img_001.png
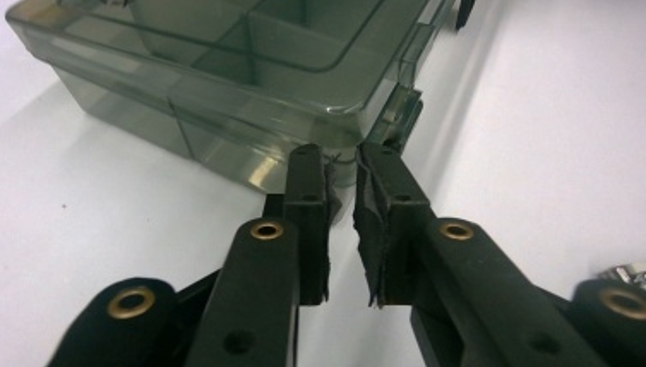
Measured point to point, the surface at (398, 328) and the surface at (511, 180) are 8.1 centimetres apart.
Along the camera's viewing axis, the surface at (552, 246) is 14.1 centimetres out.
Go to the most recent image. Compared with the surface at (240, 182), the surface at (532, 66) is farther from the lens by 5.5 centimetres.
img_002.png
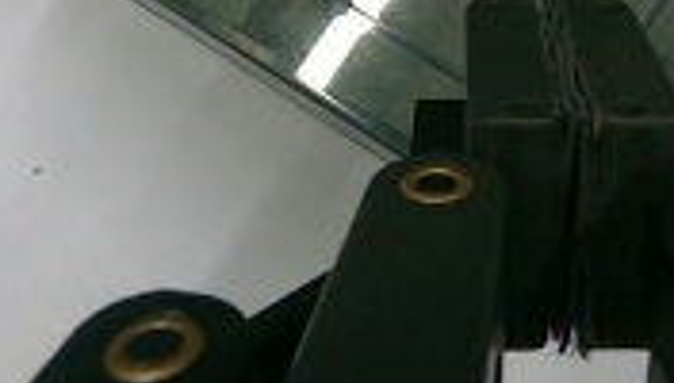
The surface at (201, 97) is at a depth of 17.2 centimetres.
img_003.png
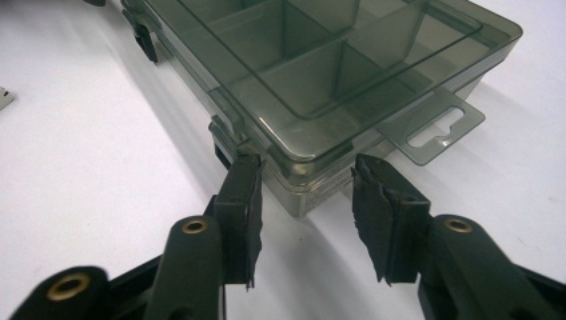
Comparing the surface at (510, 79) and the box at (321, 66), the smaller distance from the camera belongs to the box at (321, 66).
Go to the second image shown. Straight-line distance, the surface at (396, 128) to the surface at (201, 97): 6.5 centimetres.
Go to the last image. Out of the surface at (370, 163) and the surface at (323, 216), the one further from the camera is the surface at (323, 216).
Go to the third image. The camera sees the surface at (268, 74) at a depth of 12.3 centimetres.
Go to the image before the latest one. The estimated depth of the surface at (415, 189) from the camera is 7.9 centimetres.
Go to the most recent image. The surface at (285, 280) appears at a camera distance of 11.8 centimetres.
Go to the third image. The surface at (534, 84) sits 17.9 centimetres from the camera.
